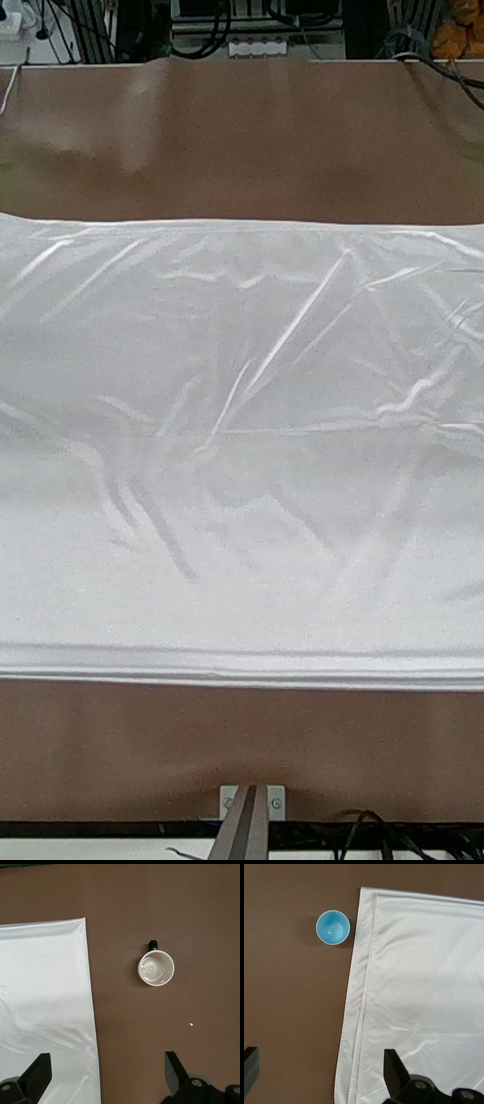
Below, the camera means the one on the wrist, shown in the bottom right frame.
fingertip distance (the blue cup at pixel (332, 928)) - 44.0 centimetres.
